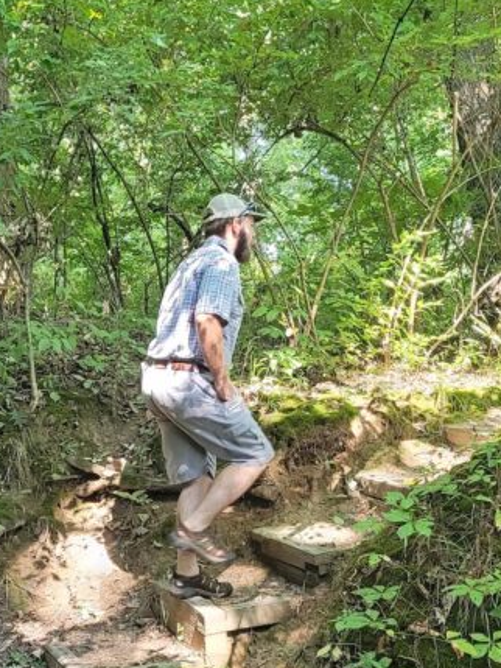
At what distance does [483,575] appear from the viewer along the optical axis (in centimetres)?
400

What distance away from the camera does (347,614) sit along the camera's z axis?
13.4 ft

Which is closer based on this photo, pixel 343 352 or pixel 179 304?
pixel 179 304

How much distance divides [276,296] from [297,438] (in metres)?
1.82

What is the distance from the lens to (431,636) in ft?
12.9

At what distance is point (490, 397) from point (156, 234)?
12.8 feet

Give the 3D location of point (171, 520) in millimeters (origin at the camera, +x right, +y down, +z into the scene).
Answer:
(-541, 1287, 5705)

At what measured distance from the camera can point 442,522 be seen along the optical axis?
4336 mm

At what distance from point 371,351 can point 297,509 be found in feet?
6.21

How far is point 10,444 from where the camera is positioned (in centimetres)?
573

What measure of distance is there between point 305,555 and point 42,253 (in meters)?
3.72

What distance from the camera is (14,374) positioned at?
6.20 meters

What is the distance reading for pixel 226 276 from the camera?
15.4ft

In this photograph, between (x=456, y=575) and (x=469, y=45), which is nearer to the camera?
(x=456, y=575)

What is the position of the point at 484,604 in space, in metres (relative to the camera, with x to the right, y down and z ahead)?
(1.08, 1.26, 3.90)

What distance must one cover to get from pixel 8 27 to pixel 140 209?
2030mm

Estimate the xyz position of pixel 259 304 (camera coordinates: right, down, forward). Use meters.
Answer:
(0.06, -0.24, 7.60)

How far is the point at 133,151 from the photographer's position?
23.7ft

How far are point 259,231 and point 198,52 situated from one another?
1.86 metres

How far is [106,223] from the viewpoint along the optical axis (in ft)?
24.5

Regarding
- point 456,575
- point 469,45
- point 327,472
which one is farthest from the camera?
point 469,45

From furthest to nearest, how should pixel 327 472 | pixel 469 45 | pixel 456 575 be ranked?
1. pixel 469 45
2. pixel 327 472
3. pixel 456 575

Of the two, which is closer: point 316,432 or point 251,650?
point 251,650
